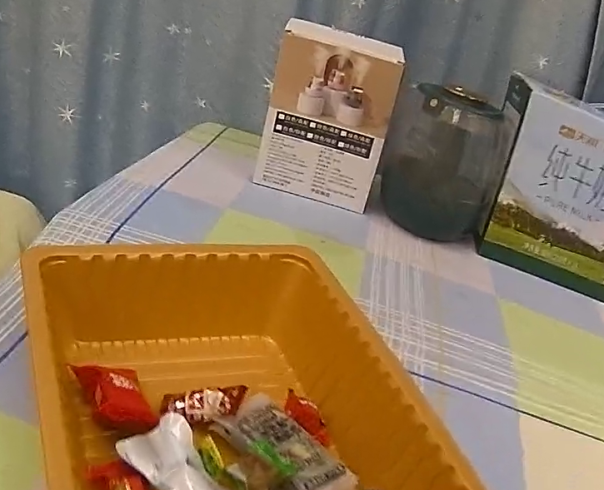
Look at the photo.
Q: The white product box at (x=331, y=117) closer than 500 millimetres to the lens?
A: Nope
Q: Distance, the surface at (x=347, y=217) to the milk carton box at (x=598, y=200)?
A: distance from the surface at (x=347, y=217) to the milk carton box at (x=598, y=200) is roughly 299 millimetres
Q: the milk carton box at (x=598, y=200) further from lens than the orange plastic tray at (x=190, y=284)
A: Yep
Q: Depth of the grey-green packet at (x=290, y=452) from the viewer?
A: Along the camera's viewing axis, the grey-green packet at (x=290, y=452) is 343 millimetres out.
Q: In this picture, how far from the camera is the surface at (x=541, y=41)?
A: The estimated depth of the surface at (x=541, y=41) from the camera is 743 millimetres.
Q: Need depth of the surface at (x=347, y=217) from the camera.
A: The surface at (x=347, y=217) sits 704 millimetres from the camera.
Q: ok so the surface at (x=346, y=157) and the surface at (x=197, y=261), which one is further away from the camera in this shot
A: Depth comparison of the surface at (x=346, y=157) and the surface at (x=197, y=261): the farther is the surface at (x=346, y=157).
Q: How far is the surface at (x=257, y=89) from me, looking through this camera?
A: Seen from the camera, the surface at (x=257, y=89) lies at a depth of 911 millimetres.
